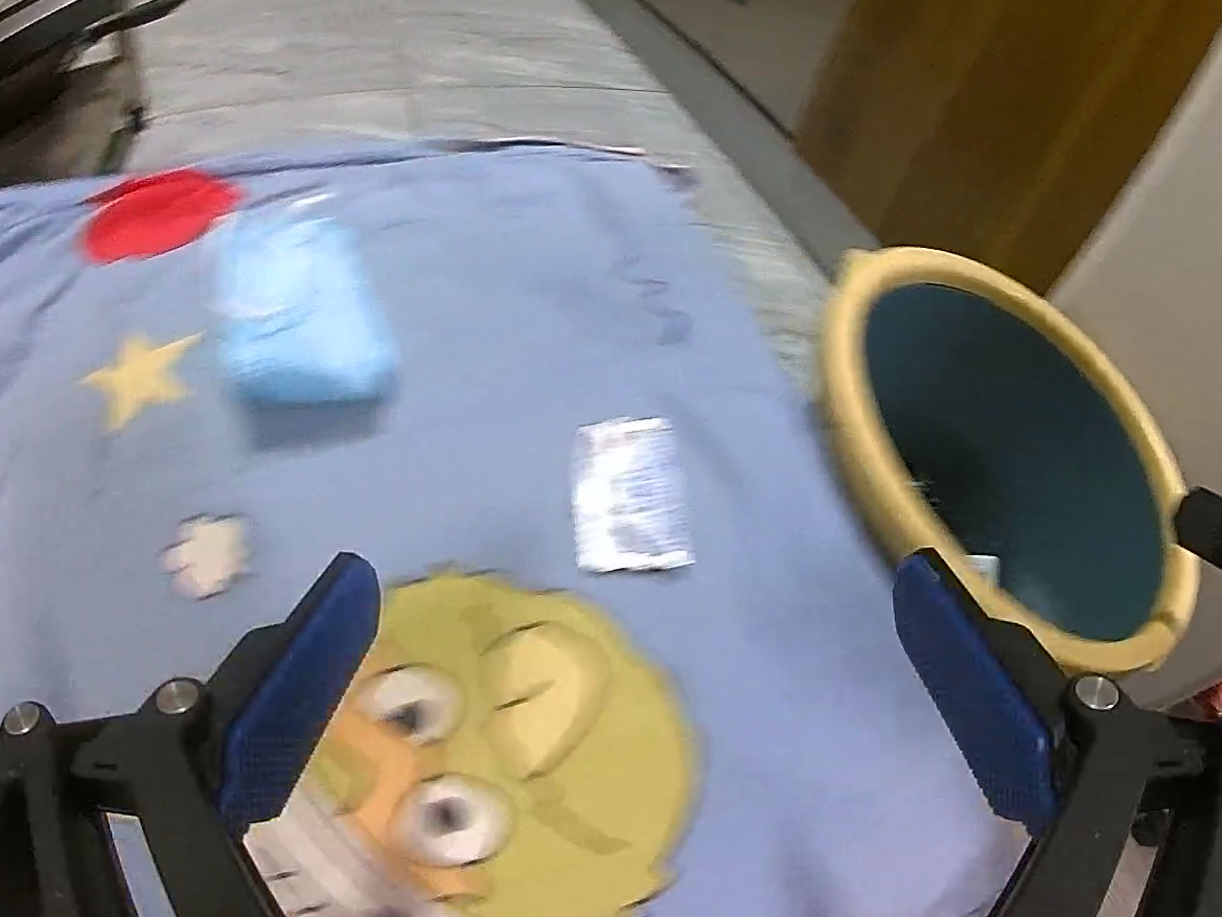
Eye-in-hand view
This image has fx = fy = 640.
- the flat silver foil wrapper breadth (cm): 4.1
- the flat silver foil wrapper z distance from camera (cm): 22.2
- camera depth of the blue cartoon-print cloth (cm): 25.4
